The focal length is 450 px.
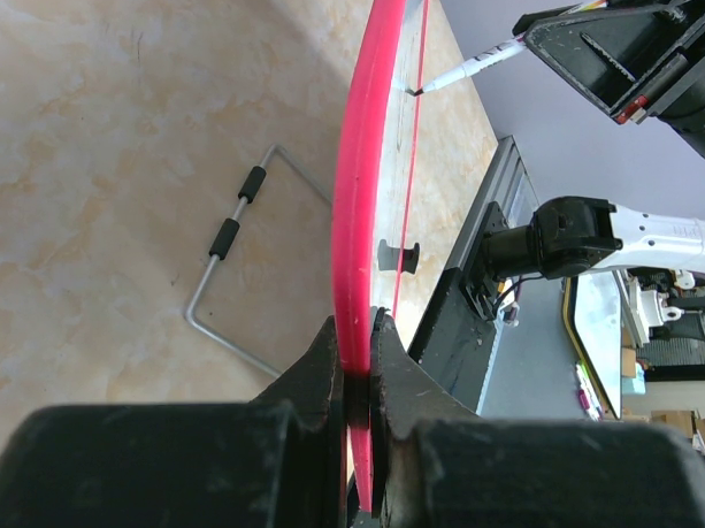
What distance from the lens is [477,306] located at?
0.547 metres

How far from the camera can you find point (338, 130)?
39.9 centimetres

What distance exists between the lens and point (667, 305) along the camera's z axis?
1.418 m

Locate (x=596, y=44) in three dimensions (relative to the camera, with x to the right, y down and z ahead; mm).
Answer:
(153, -138, 280)

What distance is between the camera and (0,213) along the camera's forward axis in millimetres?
194

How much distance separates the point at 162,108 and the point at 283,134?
9.8 centimetres

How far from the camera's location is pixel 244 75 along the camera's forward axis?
32.2 centimetres

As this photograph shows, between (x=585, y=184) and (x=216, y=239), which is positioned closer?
(x=216, y=239)

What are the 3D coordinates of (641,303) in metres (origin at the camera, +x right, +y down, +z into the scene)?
(0.885, 0.120, 1.357)

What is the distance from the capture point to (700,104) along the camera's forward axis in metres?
0.302

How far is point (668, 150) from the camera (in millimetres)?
730

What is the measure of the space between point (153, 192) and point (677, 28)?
32.6 centimetres

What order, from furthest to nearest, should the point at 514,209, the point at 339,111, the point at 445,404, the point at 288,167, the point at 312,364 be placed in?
the point at 514,209 > the point at 339,111 > the point at 288,167 > the point at 312,364 > the point at 445,404

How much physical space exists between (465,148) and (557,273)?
221 millimetres

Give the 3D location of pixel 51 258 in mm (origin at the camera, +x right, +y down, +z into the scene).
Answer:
(-139, -3, 206)

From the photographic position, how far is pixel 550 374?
75.0 centimetres

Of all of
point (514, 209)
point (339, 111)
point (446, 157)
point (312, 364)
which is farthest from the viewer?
point (514, 209)

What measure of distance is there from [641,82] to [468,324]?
0.311 m

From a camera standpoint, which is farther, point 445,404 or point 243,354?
point 243,354

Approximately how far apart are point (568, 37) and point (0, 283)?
1.093ft

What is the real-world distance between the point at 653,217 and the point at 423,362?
329mm

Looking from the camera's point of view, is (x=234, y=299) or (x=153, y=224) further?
(x=234, y=299)

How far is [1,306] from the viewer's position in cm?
18.8
